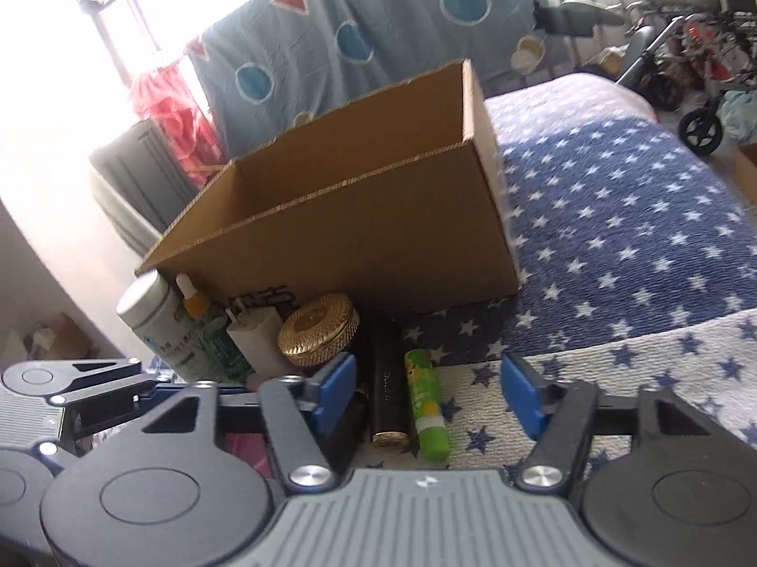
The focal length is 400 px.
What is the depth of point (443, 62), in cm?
171.4
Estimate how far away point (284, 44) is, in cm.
166.8
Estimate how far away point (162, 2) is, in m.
1.632
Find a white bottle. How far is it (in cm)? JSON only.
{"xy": [153, 315], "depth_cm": 26.4}
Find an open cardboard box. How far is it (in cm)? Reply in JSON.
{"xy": [369, 231], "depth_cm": 24.4}
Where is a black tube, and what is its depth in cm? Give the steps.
Position in the image: (387, 384)
Endpoints: (372, 381), (407, 380)
Span in the image = sqrt((407 - 372)^2 + (381 - 380)^2) = 35 px
True span ≈ 2.1 cm
Depth = focal length * true span / span in the image = 400 * 2.1 / 35 = 24.0 cm
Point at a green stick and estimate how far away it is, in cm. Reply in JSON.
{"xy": [424, 400], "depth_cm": 21.6}
